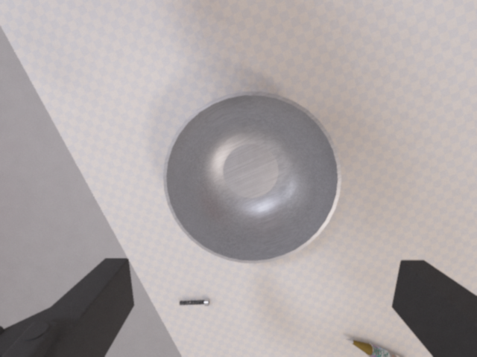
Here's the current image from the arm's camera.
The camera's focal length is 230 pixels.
To aim at the marker, where should the TCP go, across and up or down? right 0.163 meters, down 0.224 meters
What's the forward offset of the bolt from the fingertips along the tool axis? roughly 0.177 meters
up or down in the cam view to aim at the bolt down
With depth held fixed, what translation aligns the gripper with the spot at pixel x=14, y=25? left 0.246 meters, up 0.161 meters
fingertips to the spot at pixel x=222, y=50, full move in tool frame pls left 0.027 meters, up 0.135 meters, forward 0.183 meters
State the lateral offset of the bolt with respect to the gripper tips. left 0.067 meters
